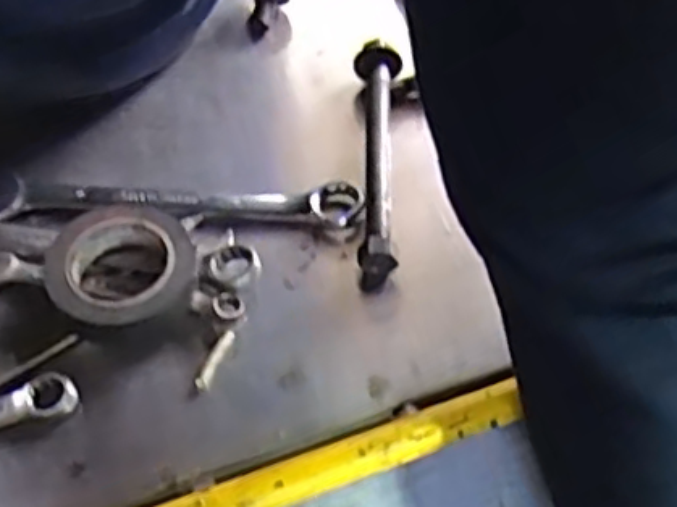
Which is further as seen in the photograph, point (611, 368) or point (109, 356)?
point (109, 356)

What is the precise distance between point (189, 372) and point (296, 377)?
0.141 feet

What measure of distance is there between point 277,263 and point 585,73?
193 mm

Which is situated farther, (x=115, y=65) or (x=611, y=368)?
(x=115, y=65)

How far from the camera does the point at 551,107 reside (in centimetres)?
25.3

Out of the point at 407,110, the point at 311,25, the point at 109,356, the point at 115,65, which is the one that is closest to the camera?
the point at 109,356

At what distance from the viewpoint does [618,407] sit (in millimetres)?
292

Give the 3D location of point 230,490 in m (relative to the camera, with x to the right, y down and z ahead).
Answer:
(-0.040, 0.087, 0.334)

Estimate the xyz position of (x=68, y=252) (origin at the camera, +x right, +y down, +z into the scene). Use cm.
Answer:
(-10.8, 0.0, 36.9)

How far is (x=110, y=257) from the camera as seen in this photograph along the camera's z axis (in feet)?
1.27

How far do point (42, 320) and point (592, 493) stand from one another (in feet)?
0.74

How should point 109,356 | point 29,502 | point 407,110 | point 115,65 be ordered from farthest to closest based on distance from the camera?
point 407,110 → point 115,65 → point 109,356 → point 29,502

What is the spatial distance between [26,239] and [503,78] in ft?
0.77

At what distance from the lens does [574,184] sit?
269 millimetres

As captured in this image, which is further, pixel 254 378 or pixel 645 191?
pixel 254 378

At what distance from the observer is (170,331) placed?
380 mm

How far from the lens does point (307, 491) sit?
1.117 feet

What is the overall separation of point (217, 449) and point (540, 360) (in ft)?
0.42

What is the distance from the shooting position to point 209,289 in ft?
1.26

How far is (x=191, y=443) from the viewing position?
34.8 cm

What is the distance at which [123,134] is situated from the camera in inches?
17.64

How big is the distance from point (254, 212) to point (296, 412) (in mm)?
101

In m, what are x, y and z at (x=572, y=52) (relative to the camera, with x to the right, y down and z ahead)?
(0.064, -0.055, 0.244)
